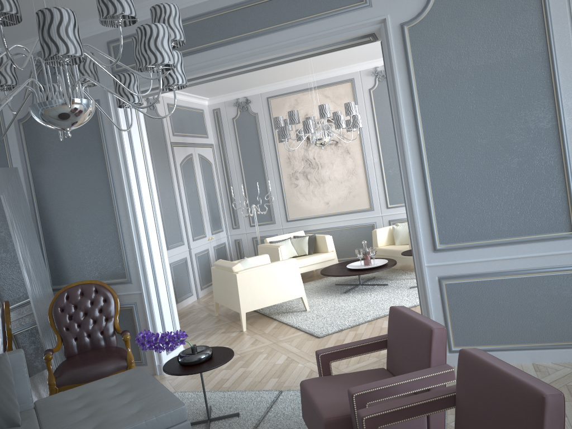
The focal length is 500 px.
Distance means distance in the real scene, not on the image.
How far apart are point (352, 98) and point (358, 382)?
5084 mm

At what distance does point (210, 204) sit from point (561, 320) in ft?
16.7

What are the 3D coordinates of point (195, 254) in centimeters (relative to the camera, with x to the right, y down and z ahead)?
(-120, 65, 657)

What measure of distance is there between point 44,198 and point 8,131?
0.60m

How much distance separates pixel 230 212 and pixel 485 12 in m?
5.21

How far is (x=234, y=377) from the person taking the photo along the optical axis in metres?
3.57

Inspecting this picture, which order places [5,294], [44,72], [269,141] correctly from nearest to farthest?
[44,72] → [5,294] → [269,141]

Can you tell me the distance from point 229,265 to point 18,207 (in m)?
1.93

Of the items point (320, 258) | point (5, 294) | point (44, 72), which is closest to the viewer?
point (44, 72)

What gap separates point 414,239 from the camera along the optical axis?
3175mm

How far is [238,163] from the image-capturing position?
7.44m

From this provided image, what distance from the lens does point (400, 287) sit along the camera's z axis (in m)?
5.34

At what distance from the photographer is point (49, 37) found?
4.64 ft

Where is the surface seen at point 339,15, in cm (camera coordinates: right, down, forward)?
(35, -122, 318)

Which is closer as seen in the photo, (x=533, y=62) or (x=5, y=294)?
(x=533, y=62)

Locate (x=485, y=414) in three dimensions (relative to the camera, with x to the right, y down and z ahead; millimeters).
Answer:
(656, 687, 1628)

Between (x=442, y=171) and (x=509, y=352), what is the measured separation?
46.9 inches

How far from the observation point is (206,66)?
11.5 ft

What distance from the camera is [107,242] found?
391cm

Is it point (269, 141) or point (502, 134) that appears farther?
point (269, 141)

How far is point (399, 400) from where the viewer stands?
1833 millimetres

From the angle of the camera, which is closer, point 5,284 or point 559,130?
point 559,130

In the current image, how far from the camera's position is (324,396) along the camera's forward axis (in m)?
2.20
